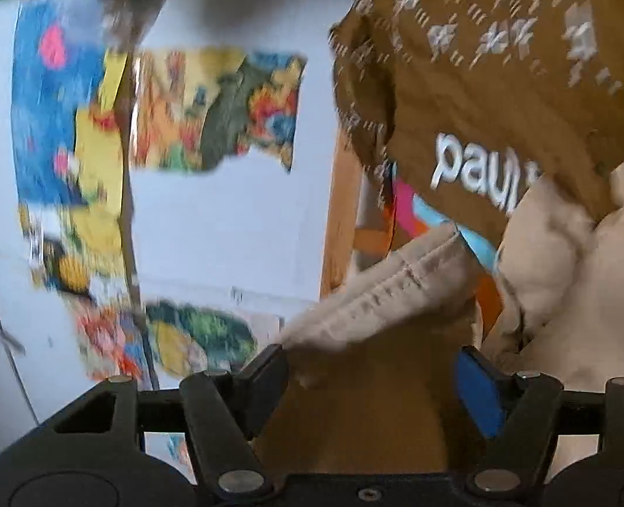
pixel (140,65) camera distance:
804 millimeters
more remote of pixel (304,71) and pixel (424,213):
Pixel (304,71)
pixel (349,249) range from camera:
862 millimeters
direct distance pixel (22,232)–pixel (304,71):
869 millimeters
